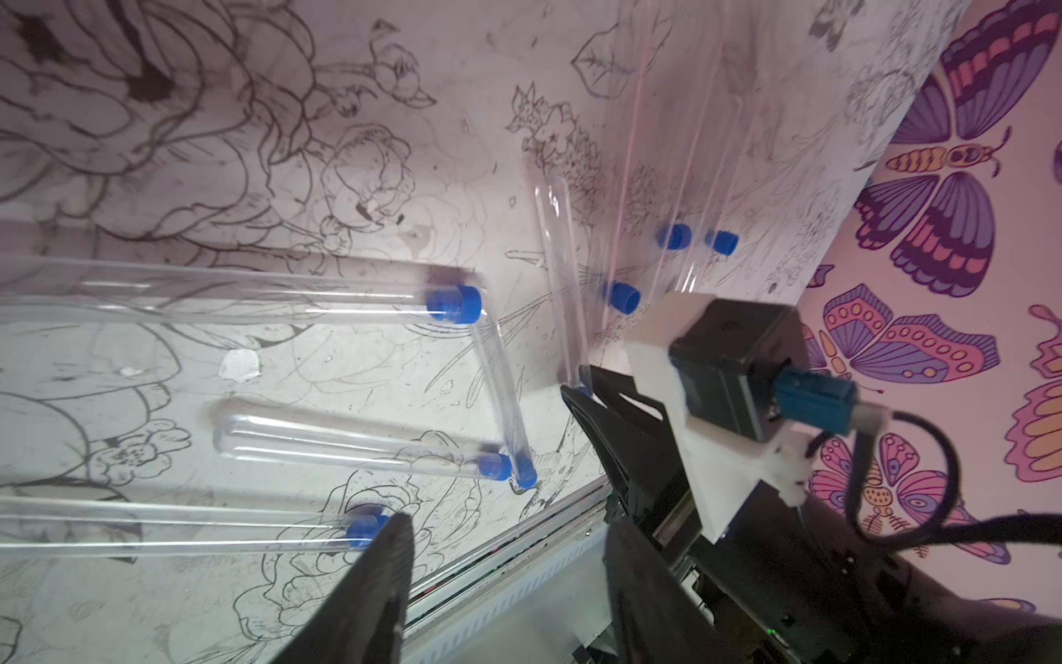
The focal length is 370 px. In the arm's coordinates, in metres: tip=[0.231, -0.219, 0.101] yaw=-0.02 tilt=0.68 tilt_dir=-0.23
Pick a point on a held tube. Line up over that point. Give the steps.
Held tube: at (560, 276)
Where the gripper would land: (377, 353)
Gap right in the picture ≈ 0.101 m
Gap up in the picture ≈ 0.001 m
Picture right, in the arm's axes = (cos(yaw), sin(yaw)) = (cos(-0.02), sin(-0.02)) = (1.000, -0.020)
Picture up, in the arm's axes = (-sin(yaw), cos(yaw)) = (0.020, 1.000)
Move = gap right · picture right + gap up · picture up = 0.101 · (1.000, -0.020) + 0.001 · (0.020, 1.000) = (0.101, -0.001) m
Goal = tip + move = (0.231, -0.219) + (0.101, -0.001) = (0.332, -0.220) m
Distance to move = √(0.101² + (-0.001)²) = 0.101 m
Lined up before the move (within 0.02 m)? 0.101 ≥ 0.02, so no
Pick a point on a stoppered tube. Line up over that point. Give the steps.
Stoppered tube: at (171, 527)
Where the gripper would land: (377, 353)
Gap right in the picture ≈ -0.082 m
Gap up in the picture ≈ -0.036 m
Picture right, in the arm's axes = (cos(yaw), sin(yaw)) = (cos(-0.02), sin(-0.02)) = (1.000, -0.020)
Picture up, in the arm's axes = (-sin(yaw), cos(yaw)) = (0.020, 1.000)
Move = gap right · picture right + gap up · picture up = -0.082 · (1.000, -0.020) + (-0.036) · (0.020, 1.000) = (-0.083, -0.034) m
Goal = tip + move = (0.231, -0.219) + (-0.083, -0.034) = (0.148, -0.253) m
Distance to move = √((-0.083)² + (-0.034)²) = 0.090 m
Lined up before the move (within 0.02 m)? 0.090 ≥ 0.02, so no
